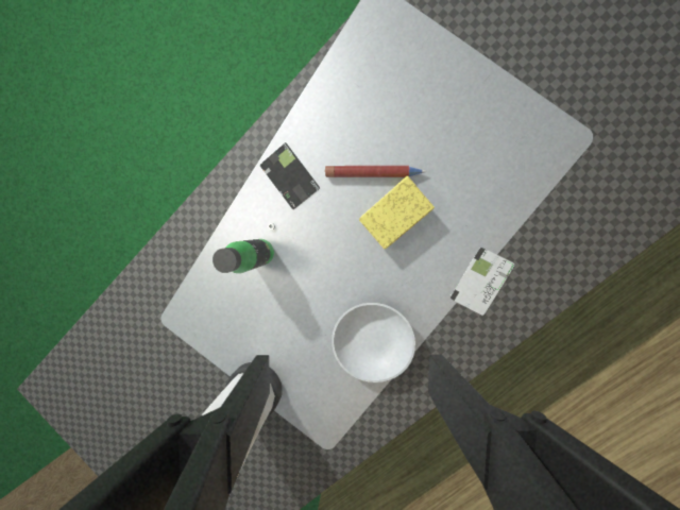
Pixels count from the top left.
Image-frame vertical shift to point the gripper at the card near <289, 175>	up
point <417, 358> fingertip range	30.3 centimetres
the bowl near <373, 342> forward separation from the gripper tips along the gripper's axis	25.7 centimetres
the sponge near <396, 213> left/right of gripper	right
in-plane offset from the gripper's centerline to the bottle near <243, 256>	left by 12.0 centimetres, then up by 4.4 centimetres
